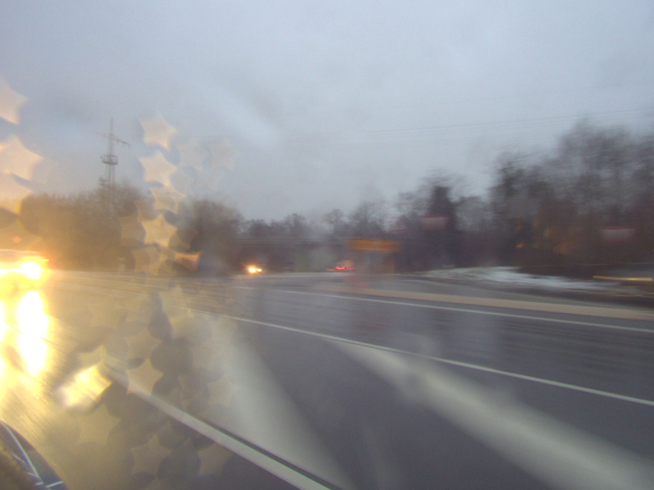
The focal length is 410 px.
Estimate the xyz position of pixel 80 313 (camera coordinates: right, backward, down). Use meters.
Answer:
(-6.37, -10.99, 1.71)

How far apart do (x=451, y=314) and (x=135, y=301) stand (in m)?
10.0

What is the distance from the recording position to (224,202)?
43.1 meters

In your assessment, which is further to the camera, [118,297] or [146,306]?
[118,297]

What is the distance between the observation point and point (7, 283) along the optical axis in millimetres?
16342

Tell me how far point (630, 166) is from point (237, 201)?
34992 mm

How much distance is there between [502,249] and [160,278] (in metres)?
29.9

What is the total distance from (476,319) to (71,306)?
11.5 metres

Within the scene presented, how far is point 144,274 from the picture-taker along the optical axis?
35944mm

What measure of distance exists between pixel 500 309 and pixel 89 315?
10.2 m

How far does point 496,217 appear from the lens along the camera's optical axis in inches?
1531

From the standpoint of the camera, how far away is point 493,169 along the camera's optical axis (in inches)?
1512

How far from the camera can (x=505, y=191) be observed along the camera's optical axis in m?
39.2

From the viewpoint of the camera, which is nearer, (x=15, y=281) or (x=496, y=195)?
(x=15, y=281)

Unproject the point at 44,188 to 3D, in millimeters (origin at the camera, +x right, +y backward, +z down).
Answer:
(-2282, -3455, -447)

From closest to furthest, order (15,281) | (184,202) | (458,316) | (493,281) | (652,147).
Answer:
(458,316) < (15,281) < (652,147) < (493,281) < (184,202)

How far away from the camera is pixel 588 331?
7.42 metres

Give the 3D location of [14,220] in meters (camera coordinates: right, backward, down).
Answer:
(-44.72, -61.34, -3.36)

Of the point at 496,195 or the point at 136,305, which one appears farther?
the point at 496,195

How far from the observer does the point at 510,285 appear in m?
26.4

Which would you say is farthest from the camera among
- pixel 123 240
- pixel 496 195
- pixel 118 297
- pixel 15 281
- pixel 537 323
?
pixel 123 240

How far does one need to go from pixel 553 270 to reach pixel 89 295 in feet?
82.8

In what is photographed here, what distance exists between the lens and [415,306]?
1124cm
